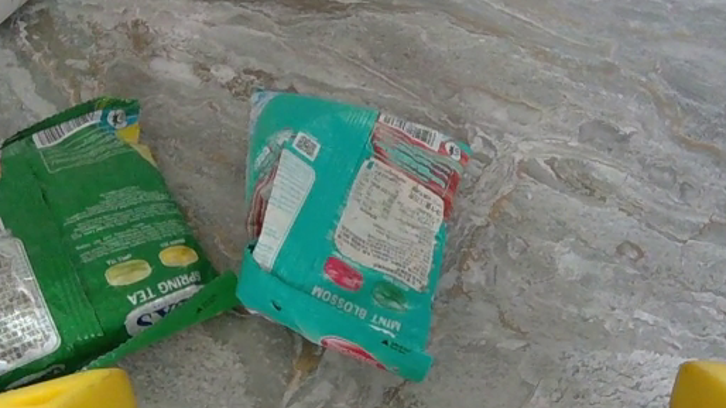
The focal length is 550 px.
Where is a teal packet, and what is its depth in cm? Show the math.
Location: (350, 184)
Opposite edges: (247, 217), (443, 253)
Apparent size = √((443 − 247)² + (253 − 217)²) = 199 px
Real size ≈ 9.9 cm
Depth = focal length × real size ÷ apparent size = 550 × 9.9 ÷ 199 = 27.4 cm
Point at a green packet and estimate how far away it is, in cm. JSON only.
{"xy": [75, 253], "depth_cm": 23.9}
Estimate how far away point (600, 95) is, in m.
0.354
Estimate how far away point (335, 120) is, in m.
0.277
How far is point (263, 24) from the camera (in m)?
0.375
